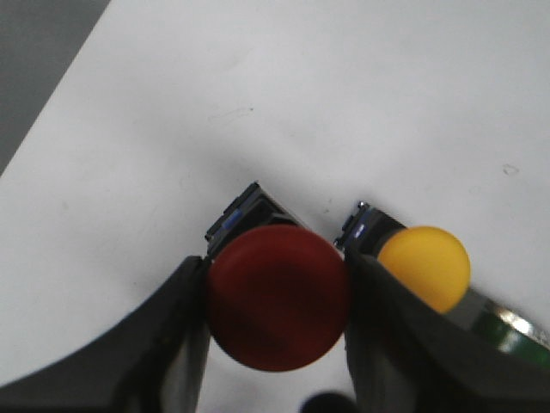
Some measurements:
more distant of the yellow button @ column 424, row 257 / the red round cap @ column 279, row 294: The yellow button
